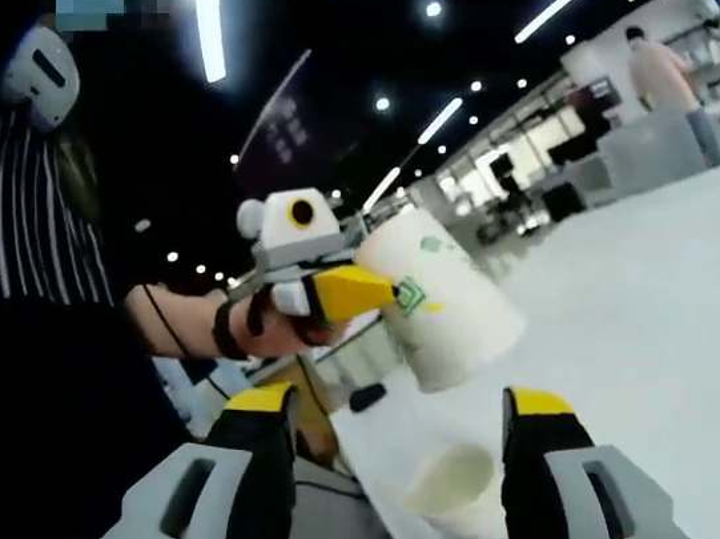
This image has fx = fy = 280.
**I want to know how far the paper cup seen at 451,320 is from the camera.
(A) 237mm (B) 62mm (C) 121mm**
(C) 121mm

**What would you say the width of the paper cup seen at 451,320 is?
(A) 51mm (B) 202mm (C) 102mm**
(A) 51mm

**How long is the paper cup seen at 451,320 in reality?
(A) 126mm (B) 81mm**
(B) 81mm

